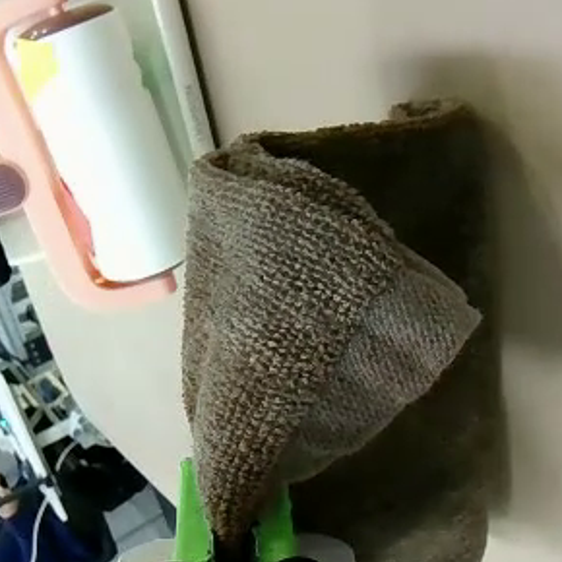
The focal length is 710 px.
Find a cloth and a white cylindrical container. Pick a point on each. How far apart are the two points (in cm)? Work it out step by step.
Cloth: at (338, 343), depth: about 11.3 cm
White cylindrical container: at (93, 109), depth: about 25.9 cm
Difference in the image plane: about 10.0 cm
Depth difference = 25.9 - 11.3 = 14.6 cm
Straight-line distance = sqrt(difference in the image plane^2 + depth difference^2) = sqrt(10.0^2 + 14.6^2) = 17.7 cm
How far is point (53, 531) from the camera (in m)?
2.423
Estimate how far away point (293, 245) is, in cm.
11.3
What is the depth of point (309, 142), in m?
0.140
